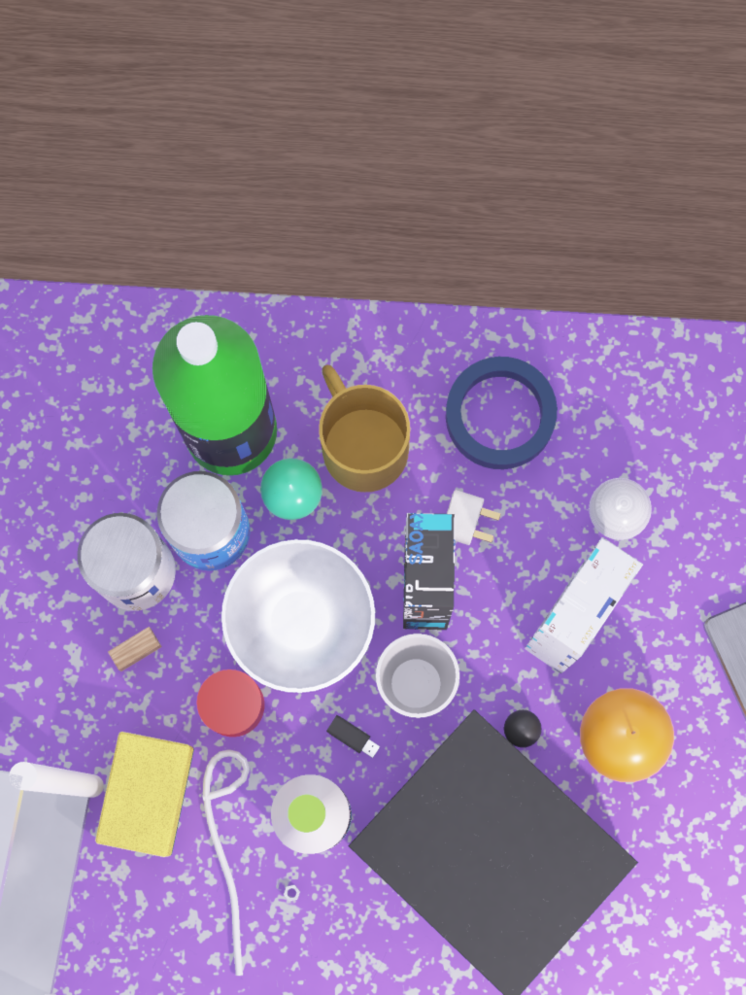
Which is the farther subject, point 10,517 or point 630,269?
point 630,269

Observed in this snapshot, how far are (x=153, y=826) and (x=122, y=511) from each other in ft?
0.968

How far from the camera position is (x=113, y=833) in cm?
157.1

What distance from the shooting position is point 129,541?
1548mm

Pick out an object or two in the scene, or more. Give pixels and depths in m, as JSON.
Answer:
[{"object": "ball", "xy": [523, 728], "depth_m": 1.591}, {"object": "bottle", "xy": [311, 814], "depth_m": 1.415}]

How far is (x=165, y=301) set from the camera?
1701 mm

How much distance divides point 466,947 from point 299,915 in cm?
16.3

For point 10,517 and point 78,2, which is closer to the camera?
point 10,517

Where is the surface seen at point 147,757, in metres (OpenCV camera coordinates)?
(-0.201, 0.231, 1.583)

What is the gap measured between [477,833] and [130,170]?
1386 mm

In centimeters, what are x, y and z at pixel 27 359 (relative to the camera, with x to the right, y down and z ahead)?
(-32.8, -13.2, 169.2)

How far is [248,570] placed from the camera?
1621mm

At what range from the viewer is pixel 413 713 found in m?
1.537

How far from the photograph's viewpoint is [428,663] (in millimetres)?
1632

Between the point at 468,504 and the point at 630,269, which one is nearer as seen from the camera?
the point at 468,504

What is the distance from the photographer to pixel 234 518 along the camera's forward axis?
5.087 ft

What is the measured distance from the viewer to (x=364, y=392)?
1608 mm

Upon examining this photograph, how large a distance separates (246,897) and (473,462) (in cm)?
45.0
